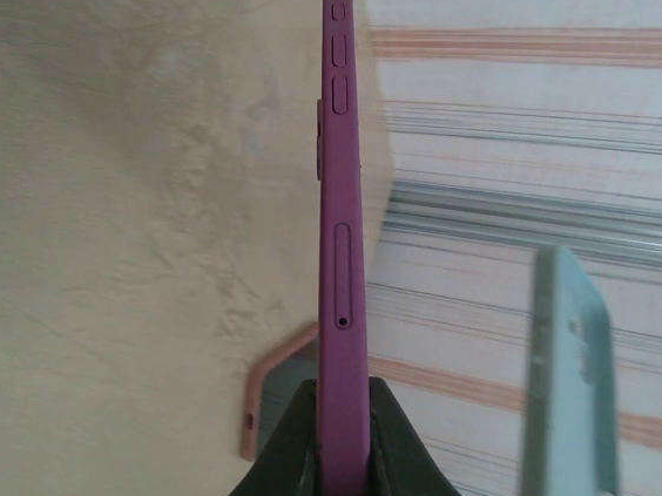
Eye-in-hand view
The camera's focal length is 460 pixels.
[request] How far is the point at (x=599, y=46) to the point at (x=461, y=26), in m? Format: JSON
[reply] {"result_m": 0.125}
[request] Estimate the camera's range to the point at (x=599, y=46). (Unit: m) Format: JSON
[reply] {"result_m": 0.410}
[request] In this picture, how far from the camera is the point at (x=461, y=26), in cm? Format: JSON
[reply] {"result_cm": 43.0}
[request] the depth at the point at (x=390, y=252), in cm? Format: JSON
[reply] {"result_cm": 70.7}
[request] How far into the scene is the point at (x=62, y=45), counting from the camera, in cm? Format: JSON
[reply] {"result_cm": 14.9}
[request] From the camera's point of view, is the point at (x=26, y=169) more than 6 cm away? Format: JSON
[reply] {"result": true}
